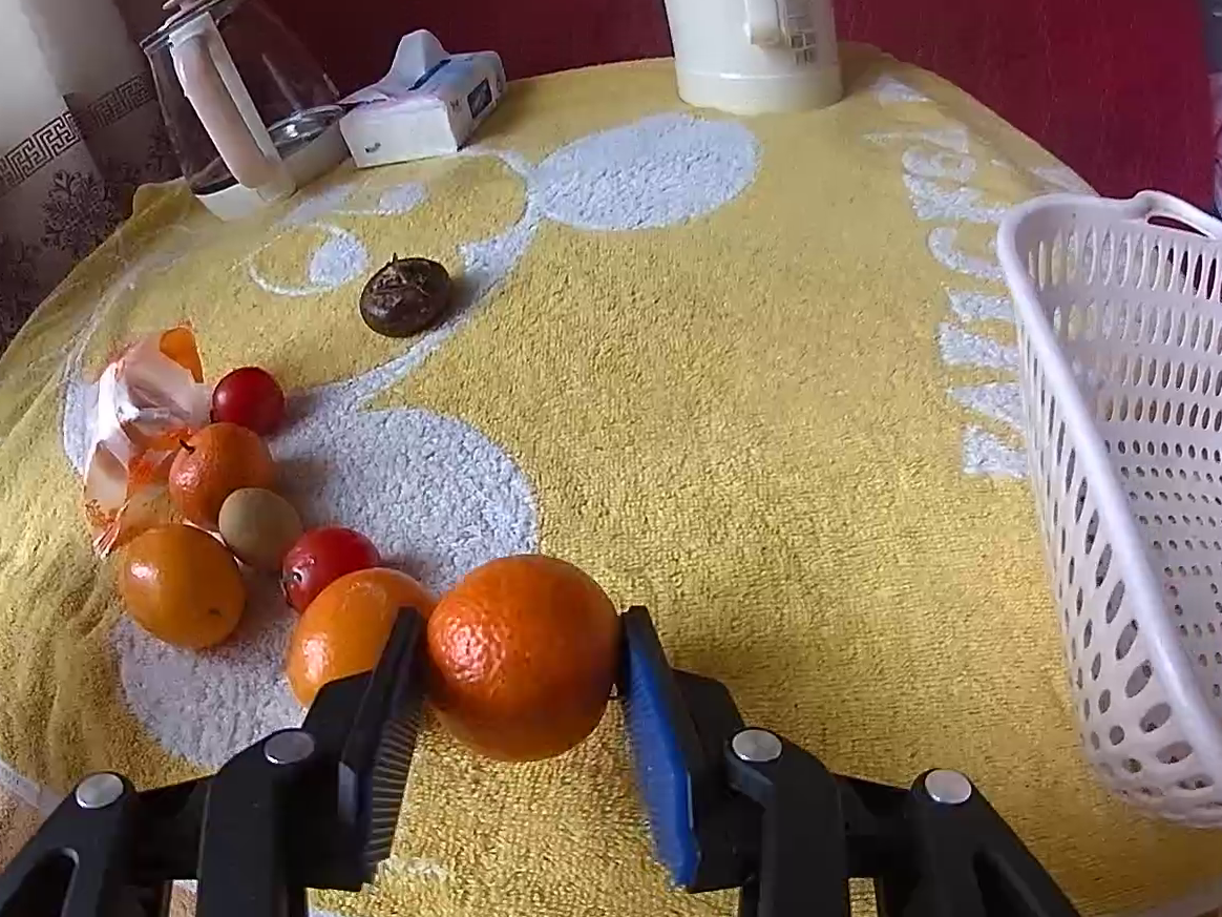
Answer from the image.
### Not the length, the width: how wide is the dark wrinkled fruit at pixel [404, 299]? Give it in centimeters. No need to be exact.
The dark wrinkled fruit at pixel [404, 299]: about 4 cm.

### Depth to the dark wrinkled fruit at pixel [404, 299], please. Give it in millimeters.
Looks like 264 mm.

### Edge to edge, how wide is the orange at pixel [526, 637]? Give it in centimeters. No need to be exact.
Approximately 3 cm.

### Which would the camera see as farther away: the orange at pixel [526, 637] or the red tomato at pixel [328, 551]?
My answer is the red tomato.

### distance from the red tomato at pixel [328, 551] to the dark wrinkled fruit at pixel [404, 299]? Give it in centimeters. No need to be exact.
~13 cm

